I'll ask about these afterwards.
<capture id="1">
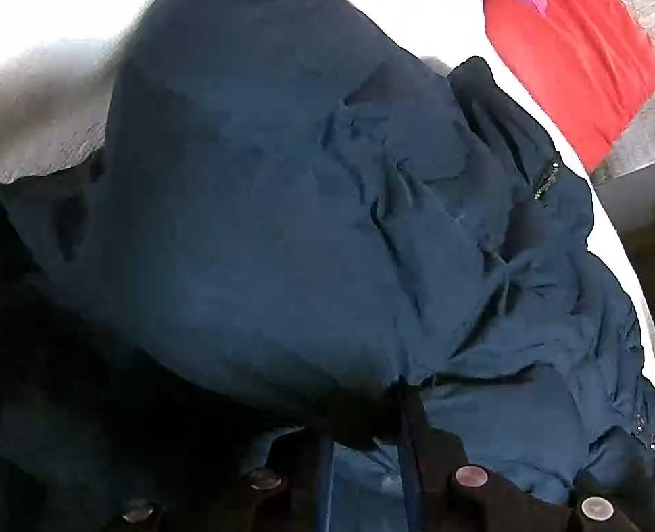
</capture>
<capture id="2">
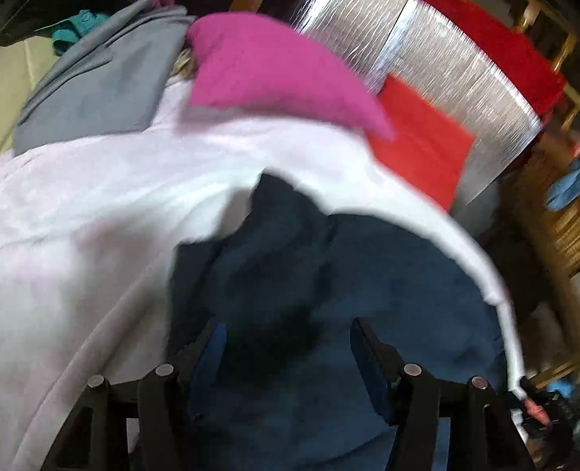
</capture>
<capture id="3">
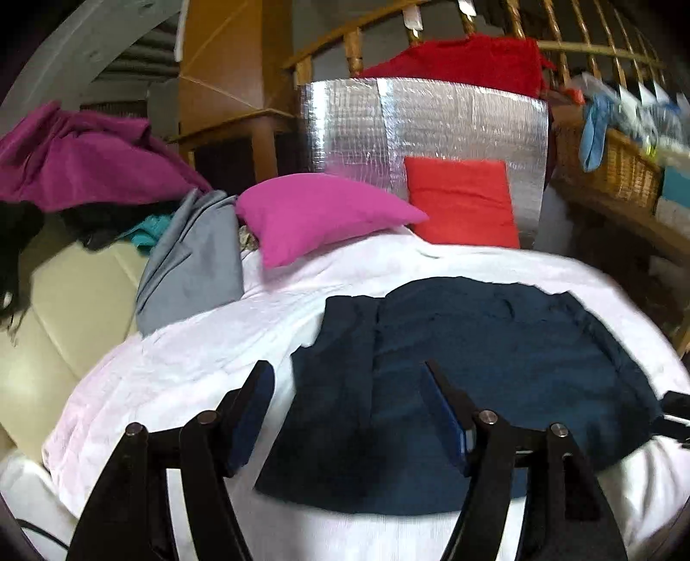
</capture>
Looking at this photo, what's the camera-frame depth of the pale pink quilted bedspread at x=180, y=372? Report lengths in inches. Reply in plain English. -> 14.0 in.
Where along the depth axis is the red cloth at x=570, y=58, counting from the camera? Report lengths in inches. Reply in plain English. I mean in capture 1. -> Depth: 20.9 in.
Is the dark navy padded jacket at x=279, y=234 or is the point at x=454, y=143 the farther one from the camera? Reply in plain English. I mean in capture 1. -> The point at x=454, y=143 is the more distant one.
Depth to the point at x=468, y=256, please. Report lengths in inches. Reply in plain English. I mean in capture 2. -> Its depth is about 22.4 in.
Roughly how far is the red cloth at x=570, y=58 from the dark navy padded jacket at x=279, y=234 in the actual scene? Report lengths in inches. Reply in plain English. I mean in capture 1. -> The distance is about 26.4 in.
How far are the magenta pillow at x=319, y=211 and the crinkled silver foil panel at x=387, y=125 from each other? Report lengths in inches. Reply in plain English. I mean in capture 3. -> It's about 24.5 in.
